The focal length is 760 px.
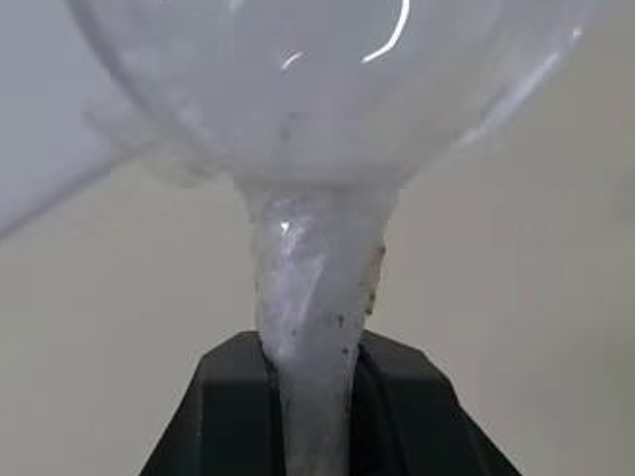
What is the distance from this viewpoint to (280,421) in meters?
0.074

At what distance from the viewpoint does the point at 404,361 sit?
0.083 m

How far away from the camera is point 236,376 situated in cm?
7.6

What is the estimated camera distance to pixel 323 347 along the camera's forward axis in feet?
0.260

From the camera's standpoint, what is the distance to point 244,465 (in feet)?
0.214

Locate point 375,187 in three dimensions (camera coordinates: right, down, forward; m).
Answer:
(0.005, -0.005, 0.077)

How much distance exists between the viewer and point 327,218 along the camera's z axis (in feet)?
0.247

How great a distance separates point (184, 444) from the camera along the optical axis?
0.223 ft

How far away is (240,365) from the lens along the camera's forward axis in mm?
79

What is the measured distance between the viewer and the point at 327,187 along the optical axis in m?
0.073
